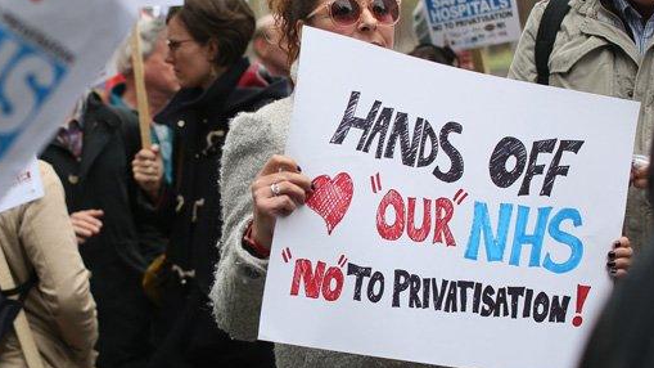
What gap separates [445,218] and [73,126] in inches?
162

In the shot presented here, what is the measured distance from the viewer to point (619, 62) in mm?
4255

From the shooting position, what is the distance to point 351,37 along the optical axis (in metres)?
3.50

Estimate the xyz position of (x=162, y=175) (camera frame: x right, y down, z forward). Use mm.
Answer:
(-754, -38, 7058)

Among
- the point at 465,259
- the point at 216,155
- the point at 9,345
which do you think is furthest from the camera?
the point at 216,155

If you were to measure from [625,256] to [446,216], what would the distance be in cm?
45

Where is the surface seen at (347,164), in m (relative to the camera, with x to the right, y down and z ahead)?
(0.05, -0.04, 3.43)

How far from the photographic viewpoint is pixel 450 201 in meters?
3.52

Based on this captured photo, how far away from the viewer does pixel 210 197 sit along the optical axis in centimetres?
611

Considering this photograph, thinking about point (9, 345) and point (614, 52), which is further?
point (9, 345)

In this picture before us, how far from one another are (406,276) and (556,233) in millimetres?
397

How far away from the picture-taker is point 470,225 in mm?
3528

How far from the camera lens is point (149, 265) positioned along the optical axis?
23.1 ft

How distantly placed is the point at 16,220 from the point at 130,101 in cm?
345

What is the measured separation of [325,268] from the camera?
3377mm

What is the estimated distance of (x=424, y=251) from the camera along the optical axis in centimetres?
349

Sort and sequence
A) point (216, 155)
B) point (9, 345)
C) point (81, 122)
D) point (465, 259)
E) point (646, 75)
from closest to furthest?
point (465, 259) → point (646, 75) → point (9, 345) → point (216, 155) → point (81, 122)

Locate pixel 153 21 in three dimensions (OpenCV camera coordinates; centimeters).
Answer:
(-97, -91, 861)

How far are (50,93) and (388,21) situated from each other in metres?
1.81

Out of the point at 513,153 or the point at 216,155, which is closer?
the point at 513,153

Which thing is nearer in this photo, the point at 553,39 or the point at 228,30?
the point at 553,39

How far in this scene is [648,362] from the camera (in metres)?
1.52

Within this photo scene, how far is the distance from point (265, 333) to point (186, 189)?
10.0ft
